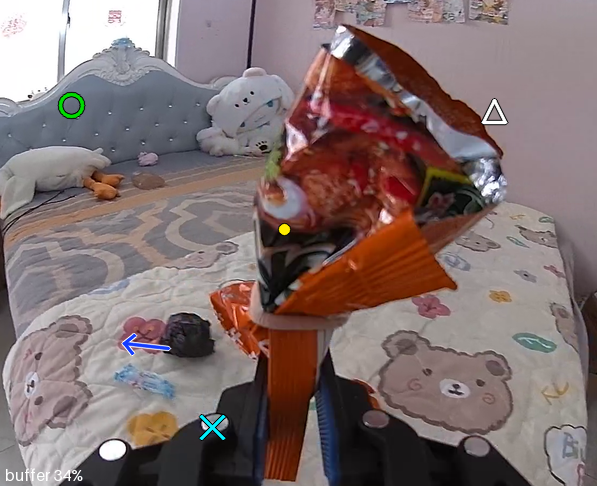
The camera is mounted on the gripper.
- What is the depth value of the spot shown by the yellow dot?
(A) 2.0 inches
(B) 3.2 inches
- (B)
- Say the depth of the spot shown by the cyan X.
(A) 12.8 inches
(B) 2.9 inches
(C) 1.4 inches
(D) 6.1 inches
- (B)
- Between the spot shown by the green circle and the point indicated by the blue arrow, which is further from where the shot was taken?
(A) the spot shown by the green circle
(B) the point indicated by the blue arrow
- (A)
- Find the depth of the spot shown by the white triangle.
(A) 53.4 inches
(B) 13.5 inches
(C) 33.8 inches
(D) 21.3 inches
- (A)
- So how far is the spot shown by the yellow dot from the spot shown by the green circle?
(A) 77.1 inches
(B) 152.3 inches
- (A)
